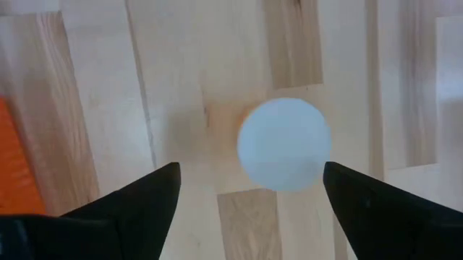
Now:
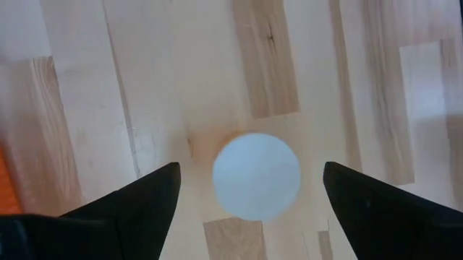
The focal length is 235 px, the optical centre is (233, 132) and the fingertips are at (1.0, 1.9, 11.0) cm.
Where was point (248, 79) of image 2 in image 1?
[271, 46]
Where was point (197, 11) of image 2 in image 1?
out of view
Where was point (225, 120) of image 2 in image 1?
[244, 90]
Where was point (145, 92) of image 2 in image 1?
[160, 56]
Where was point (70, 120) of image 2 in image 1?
[80, 81]
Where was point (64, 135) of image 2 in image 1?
[74, 97]
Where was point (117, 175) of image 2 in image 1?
[129, 142]
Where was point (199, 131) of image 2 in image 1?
[216, 100]
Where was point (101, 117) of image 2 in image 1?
[113, 80]
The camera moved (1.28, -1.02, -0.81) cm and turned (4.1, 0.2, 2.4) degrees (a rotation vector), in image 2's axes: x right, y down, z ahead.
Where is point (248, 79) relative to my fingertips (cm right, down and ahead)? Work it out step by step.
Match in image 1: (271, 46)
Lens distortion: small
With the camera's turn undone = (271, 46) rotated by (-4.1, -0.2, -2.4) degrees = (266, 63)
Parallax in x = 266 - 248 = 18 px
Pixels from centre = 266 - 233 = 33 px
Depth = (focal length × move right - pixels from centre × move ahead) / parallax = (235 × 1.28 - 33 × (-0.81)) / 18 = (300.8 - (-26.73)) / 18 = 327.53 / 18 = 18.2 cm
Right of the camera = (x - centre x) × depth / focal length = (248 - 233) × 18.2 / 235 = 1.2 cm
Down from the camera = (y - centre y) × depth / focal length = (79 - 132) × 18.2 / 235 = -4.1 cm
Offset = (right, down, depth) - fingertips = (1.2, -4.1, 18.2) - (1.0, 1.9, 11.0) = (0.2, -6.0, 7.2) cm
Between the fingers? no
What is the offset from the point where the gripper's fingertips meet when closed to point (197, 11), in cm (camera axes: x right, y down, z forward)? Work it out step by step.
Match in image 1: out of view, so can't triangulate
Estimated depth ≈ 17.5 cm
Right of the camera = (x - centre x) × depth / focal length = (197 - 233) × 17.5 / 235 = -2.7 cm
Down from the camera = (y - centre y) × depth / focal length = (11 - 132) × 17.5 / 235 = -9.0 cm
Offset = (right, down, depth) - fingertips = (-2.7, -9.0, 17.5) - (1.0, 1.9, 11.0) = (-3.7, -10.9, 6.5) cm
Between the fingers? no
